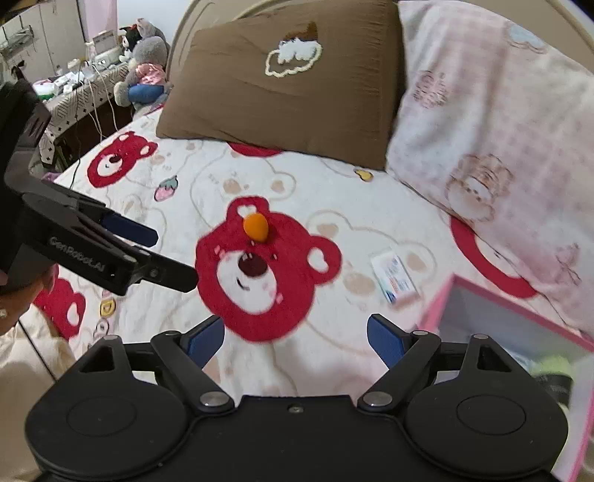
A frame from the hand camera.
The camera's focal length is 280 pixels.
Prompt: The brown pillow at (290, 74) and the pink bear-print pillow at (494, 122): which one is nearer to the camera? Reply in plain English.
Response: Looking at the brown pillow at (290, 74) and the pink bear-print pillow at (494, 122), the camera sits closer to the pink bear-print pillow.

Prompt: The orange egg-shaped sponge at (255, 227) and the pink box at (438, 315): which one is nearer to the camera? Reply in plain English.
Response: Looking at the orange egg-shaped sponge at (255, 227) and the pink box at (438, 315), the camera sits closer to the pink box.

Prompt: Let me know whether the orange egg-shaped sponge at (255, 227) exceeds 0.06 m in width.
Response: nope

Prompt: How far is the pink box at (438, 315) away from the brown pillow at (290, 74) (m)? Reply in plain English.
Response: The vector from the pink box at (438, 315) to the brown pillow at (290, 74) has a length of 0.497 m.

